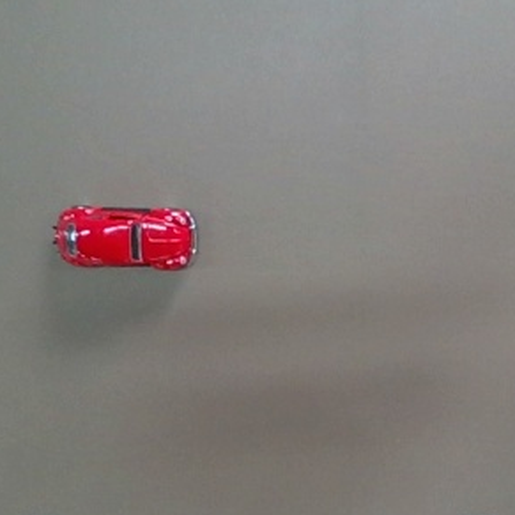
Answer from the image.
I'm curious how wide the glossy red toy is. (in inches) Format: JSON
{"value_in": 1.7}

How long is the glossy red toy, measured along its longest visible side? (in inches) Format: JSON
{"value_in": 4.1}

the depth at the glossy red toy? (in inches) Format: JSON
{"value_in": 20.2}

